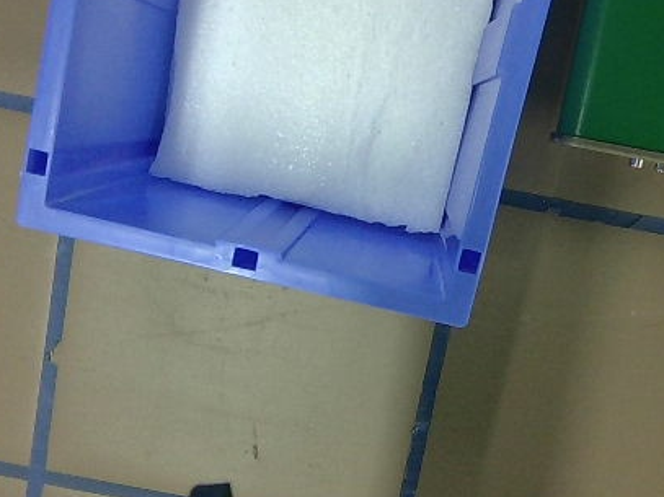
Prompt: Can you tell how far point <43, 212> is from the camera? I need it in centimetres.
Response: 33.6

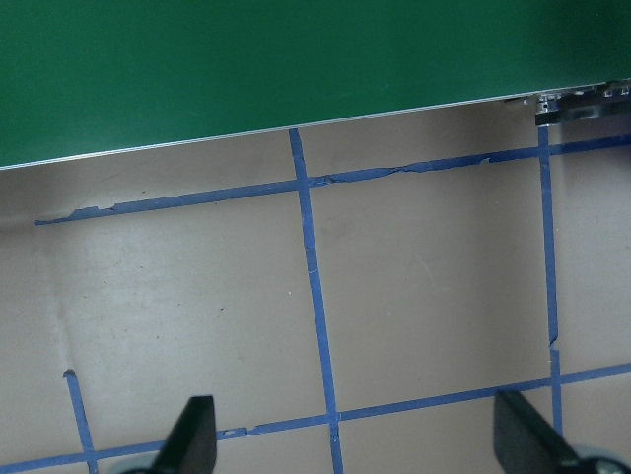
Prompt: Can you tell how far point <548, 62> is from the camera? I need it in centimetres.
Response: 36.0

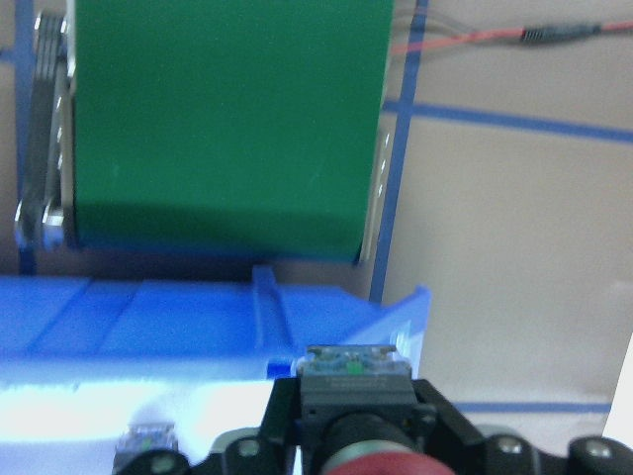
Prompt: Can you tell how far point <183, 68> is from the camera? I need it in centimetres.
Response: 22.0

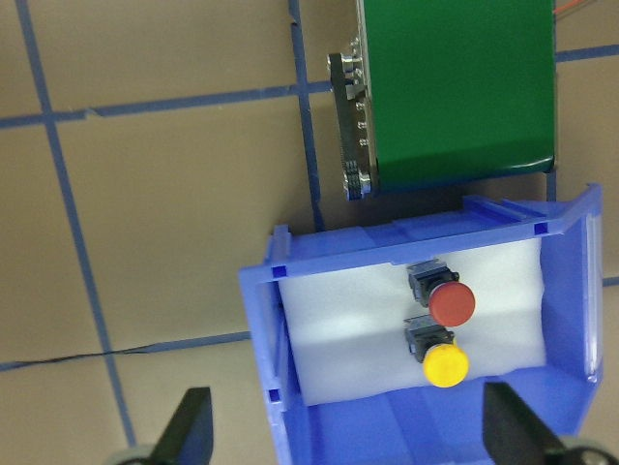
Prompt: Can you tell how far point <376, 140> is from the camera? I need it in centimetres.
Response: 36.2

